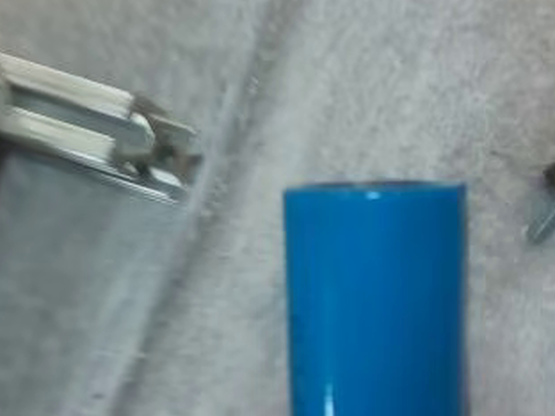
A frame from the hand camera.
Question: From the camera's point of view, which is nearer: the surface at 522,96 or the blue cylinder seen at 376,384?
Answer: blue cylinder seen at 376,384

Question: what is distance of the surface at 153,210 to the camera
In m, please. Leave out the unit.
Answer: 0.342

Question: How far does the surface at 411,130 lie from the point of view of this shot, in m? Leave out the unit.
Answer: 0.331

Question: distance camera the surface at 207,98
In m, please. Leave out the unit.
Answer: 0.351

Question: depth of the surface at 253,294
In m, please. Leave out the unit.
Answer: 0.326

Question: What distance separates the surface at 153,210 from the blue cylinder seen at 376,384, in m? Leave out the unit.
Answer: 0.260

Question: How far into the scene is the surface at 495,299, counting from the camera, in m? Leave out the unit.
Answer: 0.308

